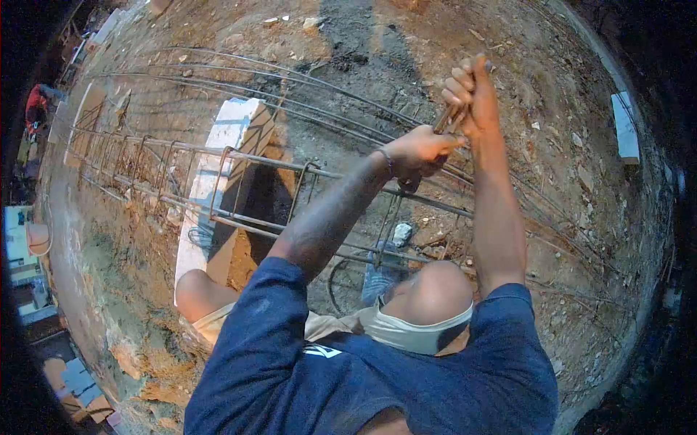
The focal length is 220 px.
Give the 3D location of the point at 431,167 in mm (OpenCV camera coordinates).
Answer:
(122, -73, 319)

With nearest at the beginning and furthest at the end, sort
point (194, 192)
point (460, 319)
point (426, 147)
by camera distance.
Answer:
point (460, 319)
point (426, 147)
point (194, 192)

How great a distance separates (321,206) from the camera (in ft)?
0.91

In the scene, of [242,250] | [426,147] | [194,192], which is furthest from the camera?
[242,250]

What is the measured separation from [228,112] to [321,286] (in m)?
0.54

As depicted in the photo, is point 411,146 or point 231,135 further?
point 231,135

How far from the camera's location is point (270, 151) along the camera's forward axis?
639 mm

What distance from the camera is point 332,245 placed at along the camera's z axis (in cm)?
28.5

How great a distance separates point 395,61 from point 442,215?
0.57 m

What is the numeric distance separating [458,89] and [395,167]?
0.14m

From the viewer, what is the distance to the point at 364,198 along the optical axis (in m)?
0.30

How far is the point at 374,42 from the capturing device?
65.8 centimetres

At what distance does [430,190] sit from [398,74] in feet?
1.37

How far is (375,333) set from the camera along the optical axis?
0.33m

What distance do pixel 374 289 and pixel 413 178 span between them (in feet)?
1.18

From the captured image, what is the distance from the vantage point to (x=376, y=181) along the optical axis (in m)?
0.30

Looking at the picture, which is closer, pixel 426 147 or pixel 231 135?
pixel 426 147

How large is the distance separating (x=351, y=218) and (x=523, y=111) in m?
0.90

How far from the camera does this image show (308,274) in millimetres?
264

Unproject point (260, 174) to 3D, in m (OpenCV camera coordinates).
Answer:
(-0.280, -0.128, 0.651)

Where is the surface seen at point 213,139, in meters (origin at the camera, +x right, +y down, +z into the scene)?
(-0.328, -0.180, 0.439)

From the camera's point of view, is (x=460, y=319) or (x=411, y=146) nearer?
(x=460, y=319)

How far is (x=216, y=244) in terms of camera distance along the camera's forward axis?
485 mm
